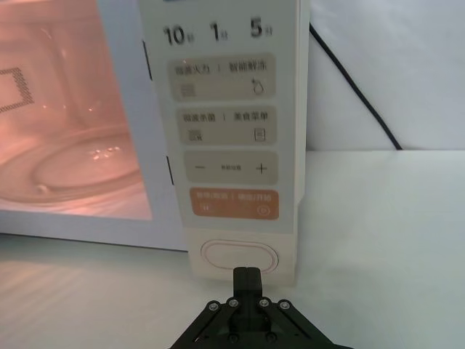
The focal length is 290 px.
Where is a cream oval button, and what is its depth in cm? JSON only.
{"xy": [239, 256], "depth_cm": 21.0}
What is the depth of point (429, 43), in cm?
36.9
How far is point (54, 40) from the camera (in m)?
0.430
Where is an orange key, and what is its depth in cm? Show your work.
Position in the image: (235, 203)
Endpoints: (191, 201), (278, 205)
Apparent size = √((278 − 191)² + (205 − 201)²) = 87 px
Real size ≈ 5.9 cm
Depth = focal length × real size ÷ apparent size = 290 × 5.9 ÷ 87 = 19.7 cm
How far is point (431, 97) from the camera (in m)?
0.401
